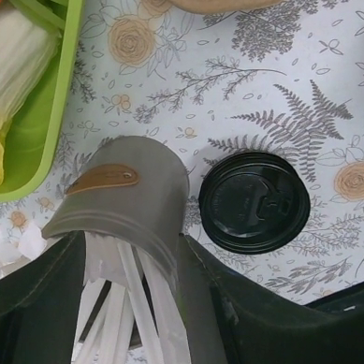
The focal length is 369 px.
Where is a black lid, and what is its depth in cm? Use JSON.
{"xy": [254, 201], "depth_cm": 32.4}
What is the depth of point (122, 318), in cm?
26.4
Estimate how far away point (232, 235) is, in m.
0.34
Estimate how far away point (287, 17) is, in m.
0.28
